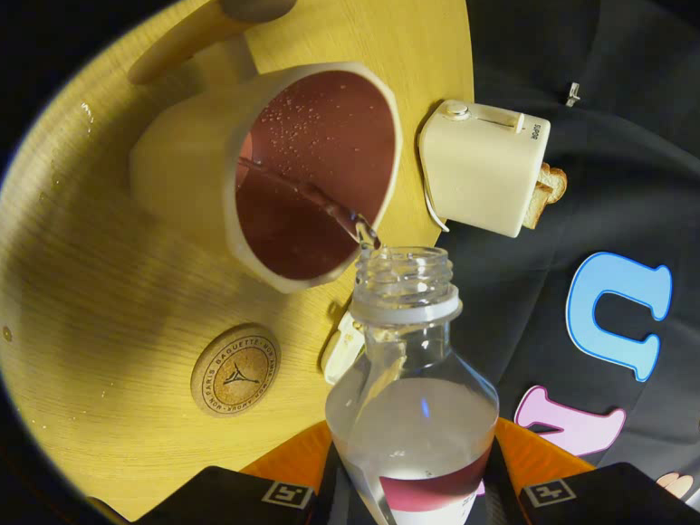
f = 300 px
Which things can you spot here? Bottle, mug, toaster with bread, round coaster, table, colourful letter shapes, gripper fingers, dark cloth
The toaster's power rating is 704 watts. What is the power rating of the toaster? The toaster is rated at 704 watts.
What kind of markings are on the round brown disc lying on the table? It has dark lettering running around its edge and a simple dark design in the middle.
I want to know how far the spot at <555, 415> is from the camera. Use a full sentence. Seen from the camera, the spot at <555, 415> lies at a depth of 427 millimetres.
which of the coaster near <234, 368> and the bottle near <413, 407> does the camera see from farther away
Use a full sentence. Depth comparison of the coaster near <234, 368> and the bottle near <413, 407>: the farther is the coaster.
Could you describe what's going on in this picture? A gripper is holding a clear plastic bottle and pouring liquid from it into a mug with a reddish inside. The mug is over a round wooden table that also holds a coaster and a cream toaster with bread in it. Colourful letter shapes lie on dark fabric beyond the table.
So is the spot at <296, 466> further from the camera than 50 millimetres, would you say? yep
